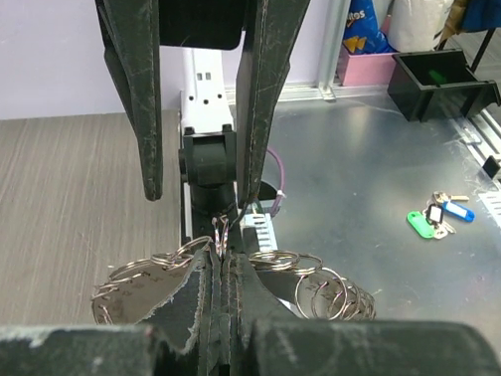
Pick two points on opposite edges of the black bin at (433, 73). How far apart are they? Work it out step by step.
Real span ~ 13.4 cm
Opposite edges: (441, 50), (446, 118)
Apparent span = sqrt((446 - 441)**2 + (118 - 50)**2) = 68 px
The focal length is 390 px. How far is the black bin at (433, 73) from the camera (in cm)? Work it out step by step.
Depth = focal length * real span / apparent span = 390 * 13.4 / 68 = 76.9 cm
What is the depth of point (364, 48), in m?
0.74
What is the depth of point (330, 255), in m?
0.54
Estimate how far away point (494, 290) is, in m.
0.51
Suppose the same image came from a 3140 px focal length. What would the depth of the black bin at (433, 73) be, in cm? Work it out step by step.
Depth = focal length * real span / apparent span = 3140 * 13.4 / 68 = 618.8 cm
